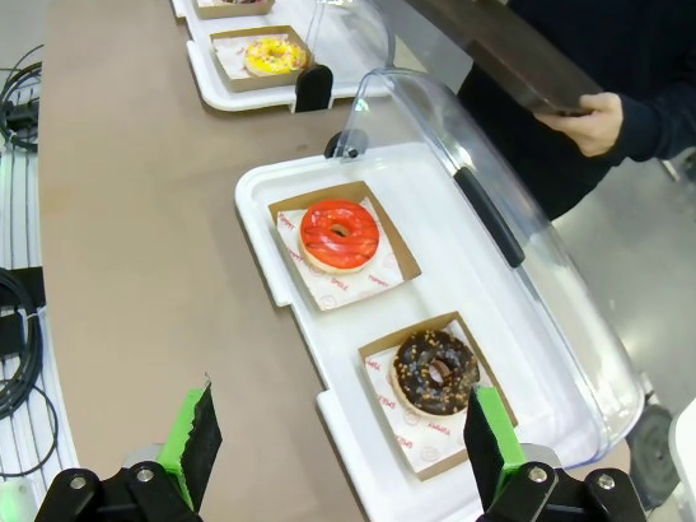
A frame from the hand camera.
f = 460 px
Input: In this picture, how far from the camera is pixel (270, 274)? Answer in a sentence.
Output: The depth of pixel (270, 274) is 47.2 centimeters.
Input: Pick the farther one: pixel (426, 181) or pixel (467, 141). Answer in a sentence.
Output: Depth comparison of pixel (426, 181) and pixel (467, 141): the farther is pixel (426, 181).
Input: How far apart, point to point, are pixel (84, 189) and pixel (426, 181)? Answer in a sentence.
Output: The segment joining pixel (84, 189) and pixel (426, 181) has a length of 45.1 centimeters.
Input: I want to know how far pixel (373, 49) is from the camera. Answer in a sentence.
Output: The camera sees pixel (373, 49) at a depth of 73.5 centimeters.
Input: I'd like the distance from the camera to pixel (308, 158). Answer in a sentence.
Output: Pixel (308, 158) lies at roughly 56.5 centimeters from the camera.
